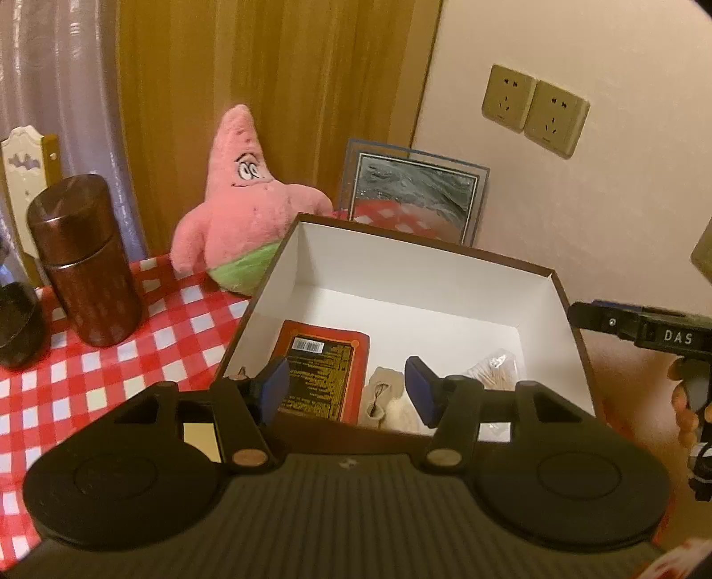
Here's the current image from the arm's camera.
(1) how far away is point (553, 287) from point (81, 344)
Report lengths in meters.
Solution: 0.620 m.
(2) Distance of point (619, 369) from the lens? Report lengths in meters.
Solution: 0.345 m.
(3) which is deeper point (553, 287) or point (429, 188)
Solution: Point (429, 188).
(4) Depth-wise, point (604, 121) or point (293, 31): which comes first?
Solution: Point (604, 121).
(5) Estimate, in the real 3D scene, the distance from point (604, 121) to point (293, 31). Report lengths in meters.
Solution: 0.432 m.
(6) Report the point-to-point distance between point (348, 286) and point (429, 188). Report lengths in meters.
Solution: 0.190 m.
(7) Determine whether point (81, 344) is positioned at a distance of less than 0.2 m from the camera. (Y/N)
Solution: N.
